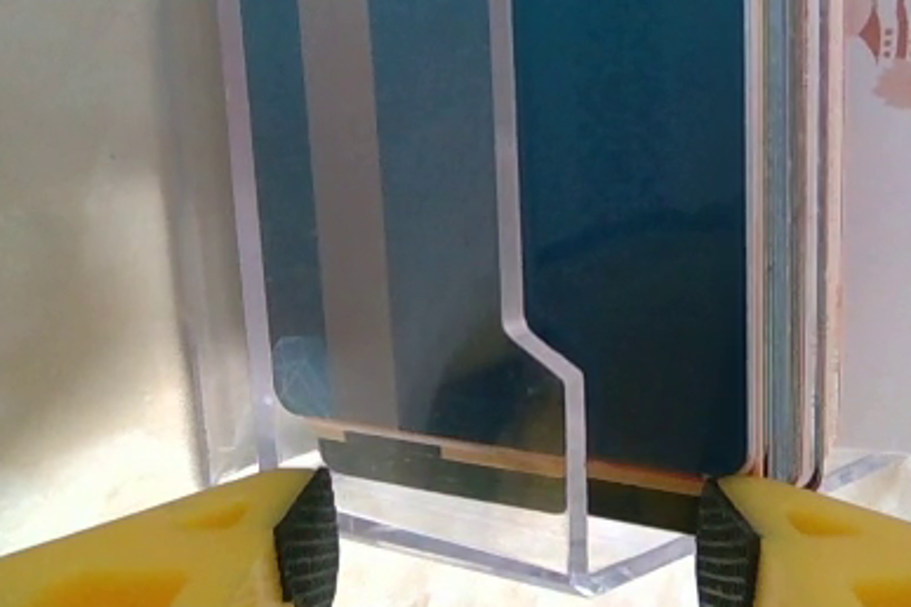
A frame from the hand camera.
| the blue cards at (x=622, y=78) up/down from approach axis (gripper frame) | 0.04m up |
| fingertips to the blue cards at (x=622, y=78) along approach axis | 0.01m |
